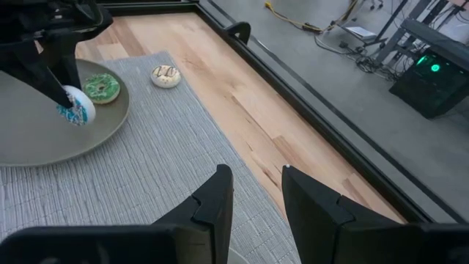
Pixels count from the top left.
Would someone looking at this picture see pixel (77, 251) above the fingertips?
no
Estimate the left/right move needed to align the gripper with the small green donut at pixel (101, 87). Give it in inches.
left by 8.2 in
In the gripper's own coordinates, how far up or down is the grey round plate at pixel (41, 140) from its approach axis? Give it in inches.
down by 2.2 in
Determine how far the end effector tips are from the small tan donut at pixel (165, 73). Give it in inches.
13.8 in
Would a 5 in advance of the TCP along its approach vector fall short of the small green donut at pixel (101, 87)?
yes
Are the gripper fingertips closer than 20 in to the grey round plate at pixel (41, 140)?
yes
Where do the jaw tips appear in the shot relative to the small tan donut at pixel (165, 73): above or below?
below
